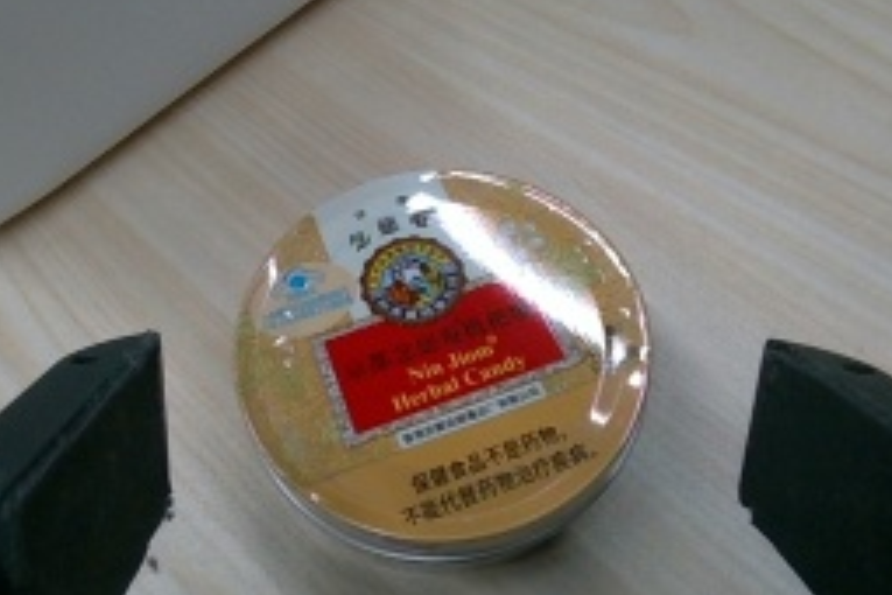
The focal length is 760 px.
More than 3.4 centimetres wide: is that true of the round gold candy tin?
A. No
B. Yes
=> B. Yes
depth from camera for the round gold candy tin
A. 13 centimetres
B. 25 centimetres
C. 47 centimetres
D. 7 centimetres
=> A. 13 centimetres
